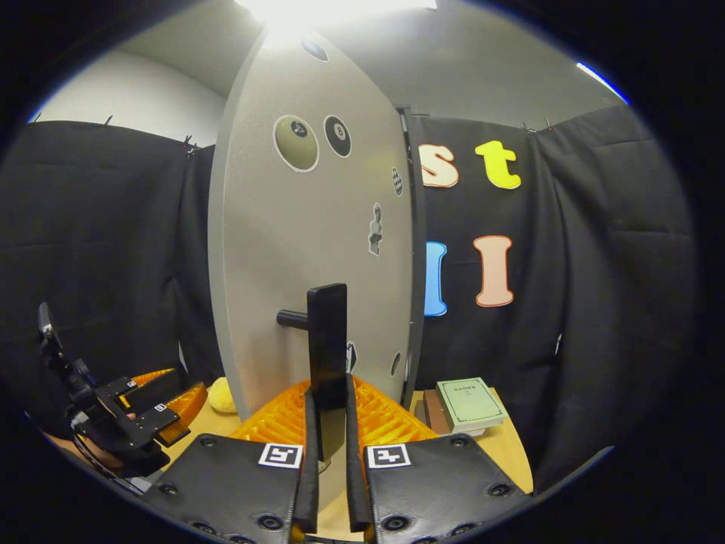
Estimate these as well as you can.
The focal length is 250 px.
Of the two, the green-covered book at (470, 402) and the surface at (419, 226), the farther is the green-covered book at (470, 402).
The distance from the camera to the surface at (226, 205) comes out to 0.096 m.
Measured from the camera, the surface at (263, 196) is 0.117 m away.
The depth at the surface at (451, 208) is 0.796 m.
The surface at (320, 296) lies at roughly 0.111 m from the camera.
